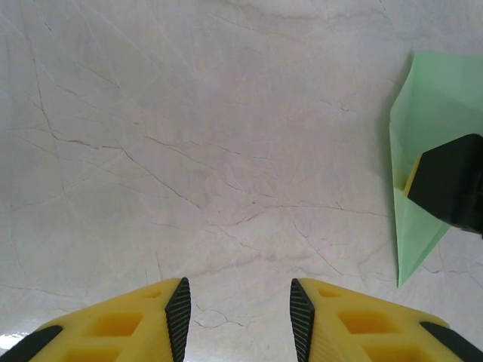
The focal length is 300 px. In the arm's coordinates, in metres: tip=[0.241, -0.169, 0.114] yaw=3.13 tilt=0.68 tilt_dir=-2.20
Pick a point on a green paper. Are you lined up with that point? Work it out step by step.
Green paper: pixel (436, 109)
Where the gripper would land if it went straight down: (170, 252)
Gap right in the image ≈ 0.254 m
Gap up in the image ≈ 0.121 m
Image right, in the arm's axes = (cos(yaw), sin(yaw)) = (cos(3.13), sin(3.13)) = (-1.000, 0.012)
Image up, in the arm's axes = (-sin(yaw), cos(yaw)) = (-0.012, -1.000)
Move = gap right × image right + gap up × image up = 0.254 × (-1.000, 0.012) + 0.121 × (-0.012, -1.000) = (-0.255, -0.118) m
New position = tip + move = (0.241, -0.169) + (-0.255, -0.118) = (-0.014, -0.287) m
Length of the move = √((-0.255)² + (-0.118)²) = 0.281 m
Lined up (within 0.02 m)? 0.281 ≥ 0.02, so no
